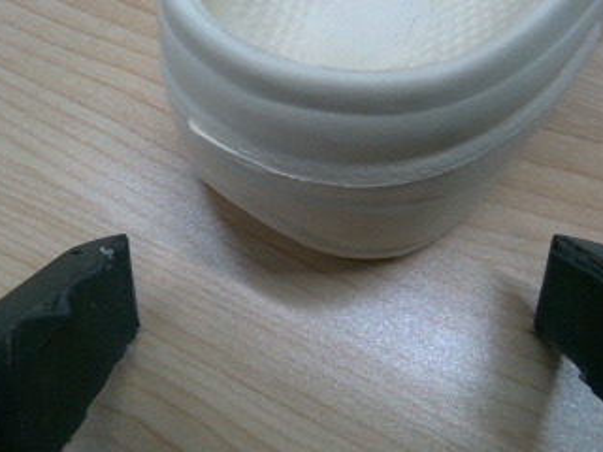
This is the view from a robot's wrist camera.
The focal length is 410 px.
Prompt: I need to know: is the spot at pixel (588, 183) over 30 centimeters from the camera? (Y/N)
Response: N

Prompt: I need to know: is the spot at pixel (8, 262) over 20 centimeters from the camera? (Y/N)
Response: N

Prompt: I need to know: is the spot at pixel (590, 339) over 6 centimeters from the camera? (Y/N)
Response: Y

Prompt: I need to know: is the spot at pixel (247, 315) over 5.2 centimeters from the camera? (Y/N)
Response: Y

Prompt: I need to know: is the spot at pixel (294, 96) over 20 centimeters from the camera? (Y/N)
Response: N

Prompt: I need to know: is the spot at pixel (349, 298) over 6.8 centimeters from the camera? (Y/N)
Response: Y

